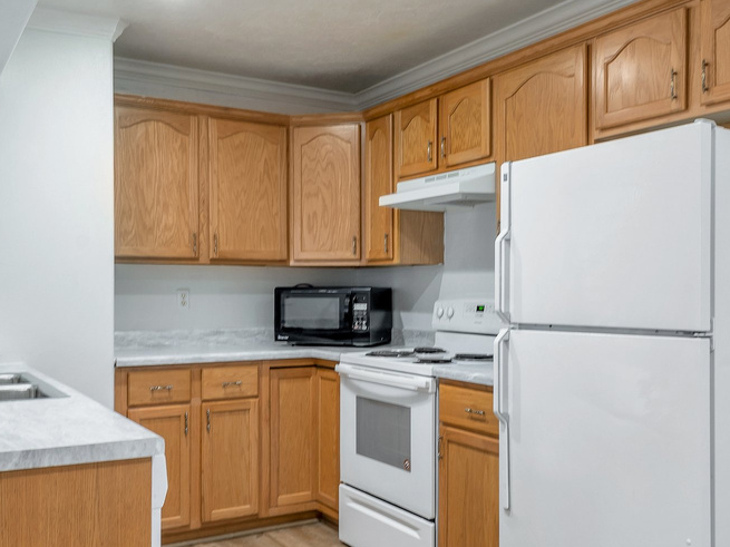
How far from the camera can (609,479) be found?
81.1 inches

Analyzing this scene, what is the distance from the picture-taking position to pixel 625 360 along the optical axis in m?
2.02

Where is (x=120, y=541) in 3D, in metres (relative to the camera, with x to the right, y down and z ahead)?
(-0.45, 0.49, 1.39)

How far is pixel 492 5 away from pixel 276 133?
140 centimetres

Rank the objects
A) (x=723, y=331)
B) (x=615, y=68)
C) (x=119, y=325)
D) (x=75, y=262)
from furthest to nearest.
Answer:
(x=119, y=325) → (x=75, y=262) → (x=615, y=68) → (x=723, y=331)

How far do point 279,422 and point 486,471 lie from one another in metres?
1.36

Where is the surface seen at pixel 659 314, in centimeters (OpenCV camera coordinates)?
(76, 11, 194)

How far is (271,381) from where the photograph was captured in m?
3.74

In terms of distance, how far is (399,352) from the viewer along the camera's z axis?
3.65 metres

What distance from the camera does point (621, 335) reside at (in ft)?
6.68

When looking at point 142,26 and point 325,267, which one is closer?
point 142,26

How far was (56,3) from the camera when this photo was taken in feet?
10.4

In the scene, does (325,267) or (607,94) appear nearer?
(607,94)

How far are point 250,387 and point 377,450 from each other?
0.74 meters

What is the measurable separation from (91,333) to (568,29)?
232cm

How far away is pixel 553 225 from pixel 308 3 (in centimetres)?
156

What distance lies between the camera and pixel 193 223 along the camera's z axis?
12.6ft

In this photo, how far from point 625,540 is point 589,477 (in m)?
0.19

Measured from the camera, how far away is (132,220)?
369cm

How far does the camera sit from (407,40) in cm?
365

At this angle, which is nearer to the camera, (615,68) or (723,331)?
(723,331)

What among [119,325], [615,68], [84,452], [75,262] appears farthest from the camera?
[119,325]

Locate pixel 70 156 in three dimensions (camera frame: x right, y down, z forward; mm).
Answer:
(-1246, -494, 3282)
